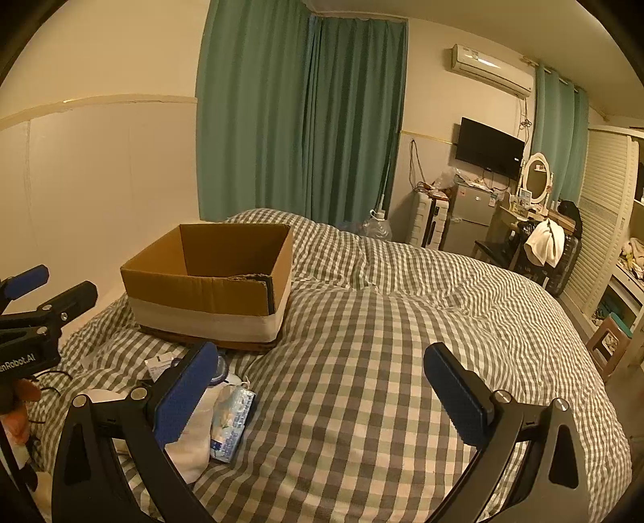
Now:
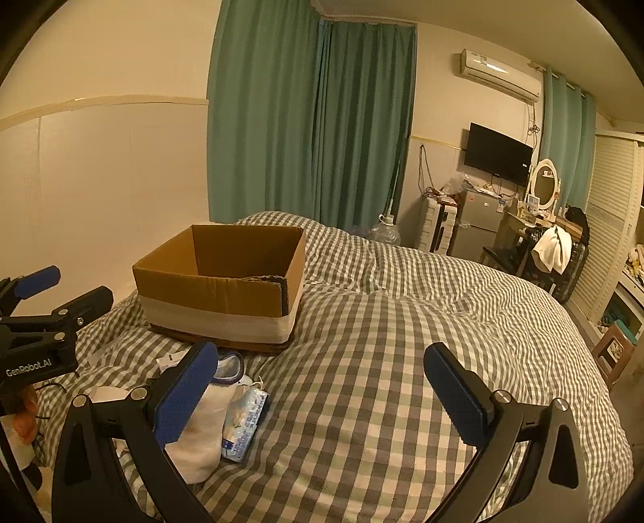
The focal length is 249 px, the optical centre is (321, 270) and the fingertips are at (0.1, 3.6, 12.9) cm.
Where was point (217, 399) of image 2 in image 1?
[202, 402]
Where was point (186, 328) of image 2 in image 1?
[174, 328]
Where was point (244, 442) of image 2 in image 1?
[233, 442]
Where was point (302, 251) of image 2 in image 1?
[289, 248]
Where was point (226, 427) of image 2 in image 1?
[214, 428]
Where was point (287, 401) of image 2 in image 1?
[274, 401]
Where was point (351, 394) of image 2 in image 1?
[338, 393]
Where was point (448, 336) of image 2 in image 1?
[437, 332]
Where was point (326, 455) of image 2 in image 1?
[312, 456]
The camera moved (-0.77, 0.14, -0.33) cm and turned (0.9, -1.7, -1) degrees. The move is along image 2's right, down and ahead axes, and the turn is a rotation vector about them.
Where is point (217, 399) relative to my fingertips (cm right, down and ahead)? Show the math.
Match in image 1: (202, 402)
Lens distortion: too large to triangulate
Estimated depth: about 14.7 cm
Right of the camera: about -7.3 cm
Down from the camera: about 9.1 cm
Offset = (right, down, depth) - fingertips = (-7.3, 9.1, 14.7) - (0.1, 3.6, 12.9) = (-7.4, 5.5, 1.8) cm
Between the fingers? no
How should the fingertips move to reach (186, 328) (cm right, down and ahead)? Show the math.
Match in image 1: (174, 328)
Lens distortion: too large to triangulate
Estimated depth: about 29.4 cm
Right of the camera: about -18.1 cm
Down from the camera: about 7.7 cm
Offset = (right, down, depth) - fingertips = (-18.1, 7.7, 29.4) - (0.1, 3.6, 12.9) = (-18.2, 4.1, 16.5) cm
Between the fingers? no
